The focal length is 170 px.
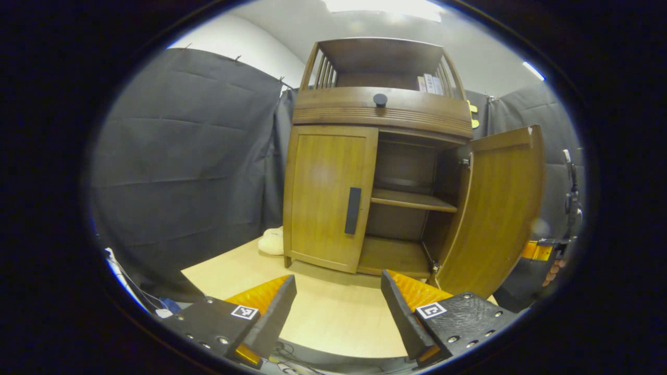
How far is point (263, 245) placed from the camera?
736mm

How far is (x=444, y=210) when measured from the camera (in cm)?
43.7

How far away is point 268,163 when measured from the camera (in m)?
1.387

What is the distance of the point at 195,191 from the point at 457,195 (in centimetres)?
140.7

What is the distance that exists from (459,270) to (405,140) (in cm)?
53.3

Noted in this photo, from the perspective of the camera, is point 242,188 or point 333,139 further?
point 242,188

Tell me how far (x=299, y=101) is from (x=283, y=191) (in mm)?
1014

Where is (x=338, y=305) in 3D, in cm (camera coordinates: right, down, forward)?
(1.7, 47.3, 46.7)

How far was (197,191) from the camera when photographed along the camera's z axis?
2.825ft

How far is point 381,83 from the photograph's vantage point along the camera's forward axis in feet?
2.534

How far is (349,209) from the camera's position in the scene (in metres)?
0.496

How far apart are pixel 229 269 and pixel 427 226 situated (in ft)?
3.143

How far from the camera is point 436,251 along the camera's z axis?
0.508 meters

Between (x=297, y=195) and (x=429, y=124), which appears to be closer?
(x=429, y=124)

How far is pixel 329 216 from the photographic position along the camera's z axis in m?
0.560

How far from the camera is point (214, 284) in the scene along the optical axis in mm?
425

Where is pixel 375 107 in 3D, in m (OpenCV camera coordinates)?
(0.131, -0.298, 0.452)

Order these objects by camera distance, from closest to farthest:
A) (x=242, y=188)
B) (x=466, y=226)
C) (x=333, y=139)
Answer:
(x=466, y=226), (x=333, y=139), (x=242, y=188)

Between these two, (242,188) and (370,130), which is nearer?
(370,130)

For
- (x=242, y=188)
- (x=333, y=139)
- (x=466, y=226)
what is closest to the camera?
(x=466, y=226)

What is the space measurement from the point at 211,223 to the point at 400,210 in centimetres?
125.1

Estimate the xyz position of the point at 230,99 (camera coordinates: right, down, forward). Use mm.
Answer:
(-859, -859, 982)

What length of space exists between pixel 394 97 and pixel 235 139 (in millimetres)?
1199
